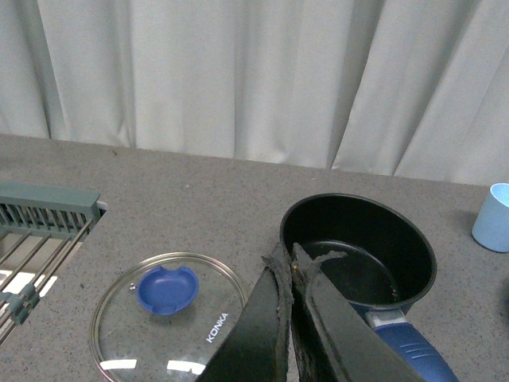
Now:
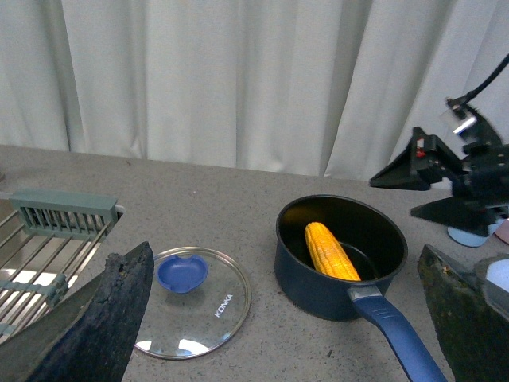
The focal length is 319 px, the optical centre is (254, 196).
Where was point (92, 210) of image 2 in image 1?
[71, 207]
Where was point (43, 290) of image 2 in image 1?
[12, 299]
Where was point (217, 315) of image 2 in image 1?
[209, 340]
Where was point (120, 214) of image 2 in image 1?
[103, 211]
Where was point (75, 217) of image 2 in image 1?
[53, 214]
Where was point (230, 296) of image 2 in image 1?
[225, 315]
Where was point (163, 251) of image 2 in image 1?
[148, 258]
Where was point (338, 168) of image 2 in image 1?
[347, 159]
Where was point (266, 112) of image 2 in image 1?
[268, 96]
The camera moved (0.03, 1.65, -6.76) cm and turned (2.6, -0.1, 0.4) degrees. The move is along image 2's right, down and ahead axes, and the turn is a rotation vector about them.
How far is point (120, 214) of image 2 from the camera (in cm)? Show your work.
Same point in image 1: (103, 211)
Lens distortion: small
With the camera's turn undone = (103, 211) rotated by (-2.6, 0.1, -0.4) degrees = (103, 227)
Shift in x = 103 - 120 = -17 px
Pixels from centre = 103 - 254 = -151 px
Depth = (focal length · move right - pixels from centre · move ahead) / shift = (319 · 0.03 - (-151) · (-6.76)) / (-17) = (9.57 - 1020.76) / (-17) = -1011.19 / (-17) = 59.5 cm
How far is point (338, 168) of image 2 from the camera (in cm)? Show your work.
Same point in image 1: (347, 159)
Lens distortion: small
With the camera's turn undone = (347, 159) rotated by (-2.6, 0.1, -0.4) degrees = (347, 173)
Shift in x = 347 - 338 = 9 px, too small to triangulate
Estimated depth ≈ 69.2 cm
